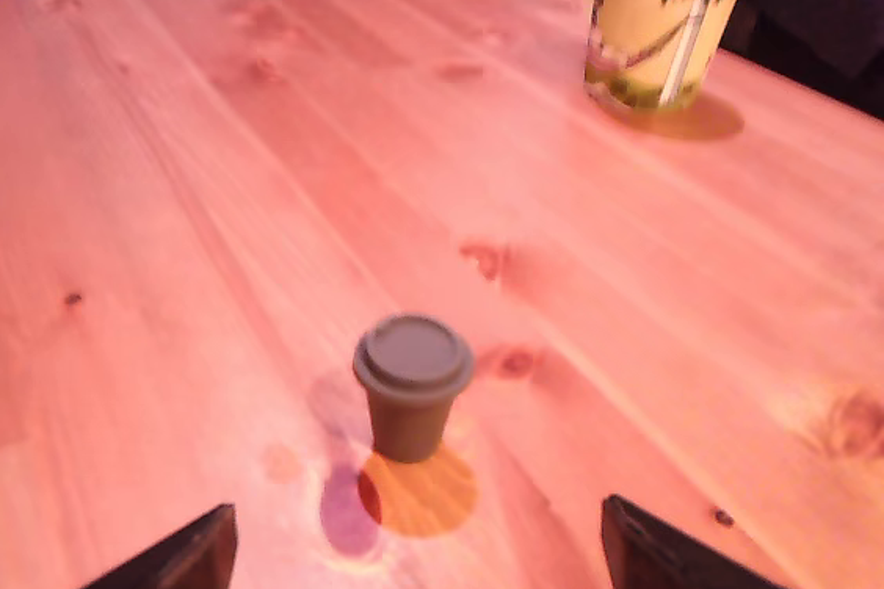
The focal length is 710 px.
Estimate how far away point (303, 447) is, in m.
0.235
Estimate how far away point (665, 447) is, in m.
0.241
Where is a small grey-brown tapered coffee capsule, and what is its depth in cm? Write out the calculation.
Pixel: (414, 386)
Opposite edges: (352, 360), (450, 407)
Span in pixels = sqrt((450 - 352)^2 + (407 - 360)^2) = 109 px
Real span: about 3.2 cm
Depth = focal length * real span / span in pixels = 710 * 3.2 / 109 = 20.8 cm
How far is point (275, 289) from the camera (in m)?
0.298
